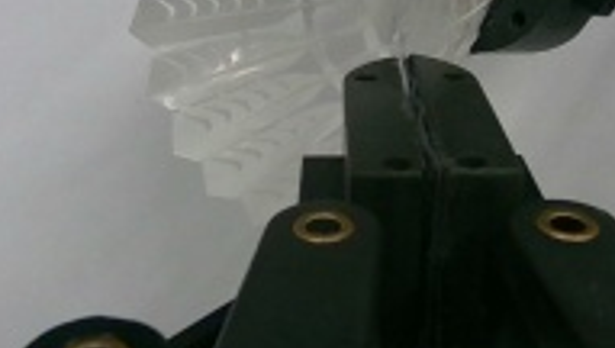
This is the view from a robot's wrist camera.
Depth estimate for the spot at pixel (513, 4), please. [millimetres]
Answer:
That's 121mm.
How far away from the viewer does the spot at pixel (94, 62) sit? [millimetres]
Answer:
It's 224mm away.
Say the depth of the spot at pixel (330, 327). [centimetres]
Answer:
It's 6.4cm away.
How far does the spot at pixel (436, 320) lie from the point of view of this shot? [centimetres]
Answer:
Maybe 8.7cm.
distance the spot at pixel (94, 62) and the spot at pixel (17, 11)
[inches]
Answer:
Close to 1.4in.
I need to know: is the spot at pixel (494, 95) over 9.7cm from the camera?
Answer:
yes
